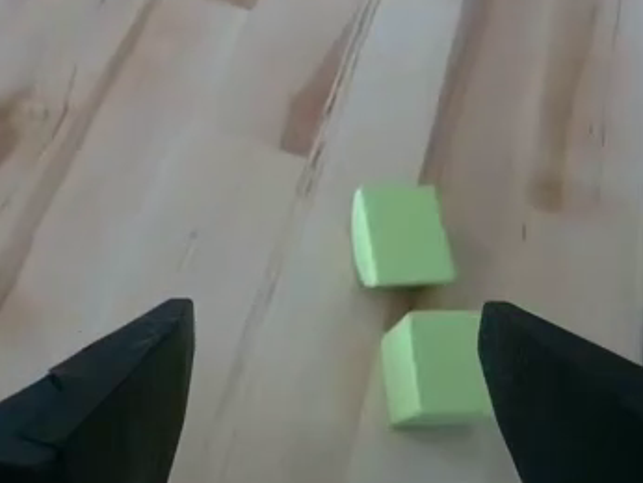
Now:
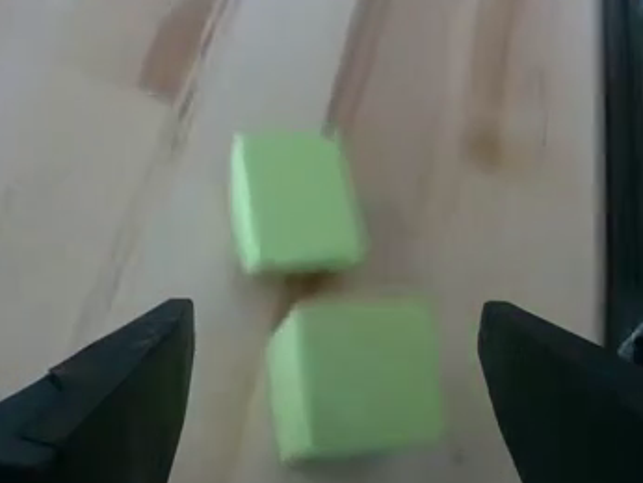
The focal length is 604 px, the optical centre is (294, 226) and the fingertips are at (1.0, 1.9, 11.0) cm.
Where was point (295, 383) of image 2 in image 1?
[406, 369]
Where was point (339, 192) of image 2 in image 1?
[435, 229]
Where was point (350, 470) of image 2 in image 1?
[449, 435]
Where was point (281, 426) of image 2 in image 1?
[392, 400]
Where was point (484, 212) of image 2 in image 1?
[548, 244]
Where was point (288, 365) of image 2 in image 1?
[401, 355]
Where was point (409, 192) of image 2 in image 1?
[489, 228]
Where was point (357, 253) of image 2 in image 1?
[451, 274]
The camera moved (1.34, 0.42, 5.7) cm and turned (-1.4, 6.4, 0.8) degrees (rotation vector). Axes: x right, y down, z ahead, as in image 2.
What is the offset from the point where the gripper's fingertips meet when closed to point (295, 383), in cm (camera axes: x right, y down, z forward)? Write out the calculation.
Match in image 1: (406, 369)
Lens distortion: small
With the camera's turn undone = (406, 369) rotated by (1.4, -6.4, -0.8) degrees = (339, 350)
Parallax in x = 339 - 295 = 44 px
Pixels from centre = 339 - 294 = 45 px
Depth = (focal length * move right - pixels from centre * move ahead) / parallax = (604 * 1.34 - 45 * 5.7) / 44 = (809.36 - 256.5) / 44 = 552.86 / 44 = 12.6 cm
Right of the camera = (x - centre x) * depth / focal length = (295 - 294) * 12.6 / 604 = 0.0 cm
Down from the camera = (y - centre y) * depth / focal length = (383 - 226) * 12.6 / 604 = 3.3 cm
Offset = (right, down, depth) - fingertips = (0.0, 3.3, 12.6) - (1.0, 1.9, 11.0) = (-1.0, 1.4, 1.6) cm
If I closed now, would that point be between the fingertips? no
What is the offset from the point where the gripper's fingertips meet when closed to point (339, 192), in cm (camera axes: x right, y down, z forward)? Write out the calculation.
Match in image 1: (435, 229)
Lens distortion: small
With the camera's turn undone = (435, 229) rotated by (1.4, -6.4, -0.8) degrees = (365, 213)
Parallax in x = 365 - 339 = 26 px
Pixels from centre = 365 - 294 = 71 px
Depth = (focal length * move right - pixels from centre * move ahead) / parallax = (604 * 1.34 - 71 * 5.7) / 26 = (809.36 - 404.7) / 26 = 404.66 / 26 = 15.6 cm
Right of the camera = (x - centre x) * depth / focal length = (339 - 294) * 15.6 / 604 = 1.2 cm
Down from the camera = (y - centre y) * depth / focal length = (192 - 226) * 15.6 / 604 = -0.9 cm
Offset = (right, down, depth) - fingertips = (1.2, -0.9, 15.6) - (1.0, 1.9, 11.0) = (0.2, -2.8, 4.6) cm
If I closed now, would that point be between the fingertips? no
